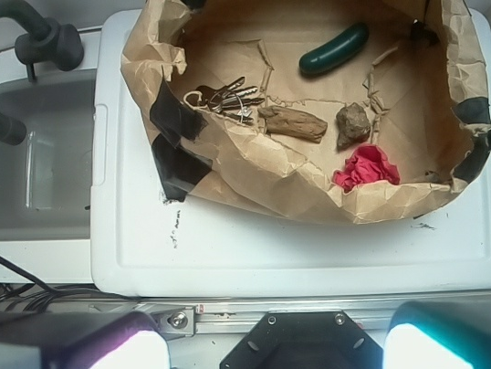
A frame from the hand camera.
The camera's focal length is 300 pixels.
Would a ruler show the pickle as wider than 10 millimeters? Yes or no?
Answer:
Yes
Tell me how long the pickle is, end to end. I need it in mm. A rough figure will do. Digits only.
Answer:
80
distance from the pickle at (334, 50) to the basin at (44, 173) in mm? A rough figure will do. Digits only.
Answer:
315
